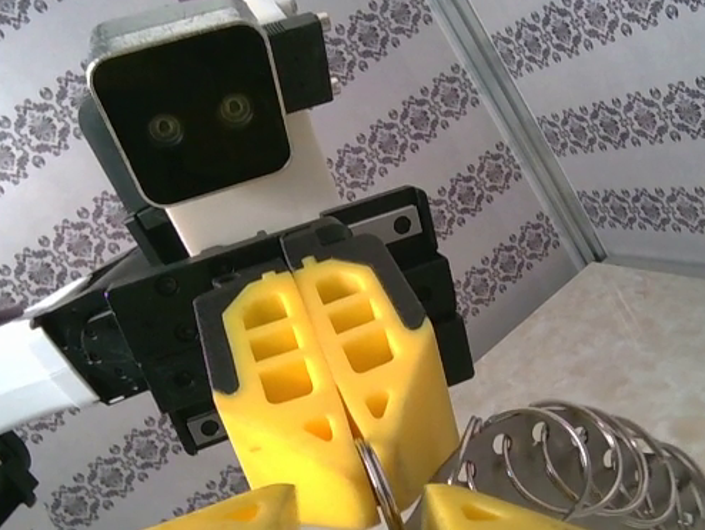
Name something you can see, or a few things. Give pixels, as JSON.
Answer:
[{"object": "pinched ring", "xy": [386, 490]}]

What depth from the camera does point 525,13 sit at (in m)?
0.730

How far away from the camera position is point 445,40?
83.5 centimetres

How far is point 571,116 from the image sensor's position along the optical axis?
78.1cm

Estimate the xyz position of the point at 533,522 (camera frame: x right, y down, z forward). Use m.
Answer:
(0.024, 0.034, 0.073)

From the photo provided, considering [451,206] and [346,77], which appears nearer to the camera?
[346,77]

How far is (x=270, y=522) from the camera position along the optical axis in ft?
0.244

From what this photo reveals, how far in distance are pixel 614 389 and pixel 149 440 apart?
2.001 ft

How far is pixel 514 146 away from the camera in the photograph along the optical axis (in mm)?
881

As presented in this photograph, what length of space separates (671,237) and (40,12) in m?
0.850

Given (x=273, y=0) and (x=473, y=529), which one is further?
(x=273, y=0)

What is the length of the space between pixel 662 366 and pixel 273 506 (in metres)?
0.642

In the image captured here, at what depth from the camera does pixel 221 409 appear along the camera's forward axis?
11.5 centimetres

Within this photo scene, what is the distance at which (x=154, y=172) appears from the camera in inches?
5.96

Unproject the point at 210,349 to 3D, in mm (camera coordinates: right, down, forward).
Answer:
(-33, 20, 130)

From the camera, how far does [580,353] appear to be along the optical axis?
714 millimetres

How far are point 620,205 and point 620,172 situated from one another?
62mm

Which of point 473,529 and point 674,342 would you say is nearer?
point 473,529
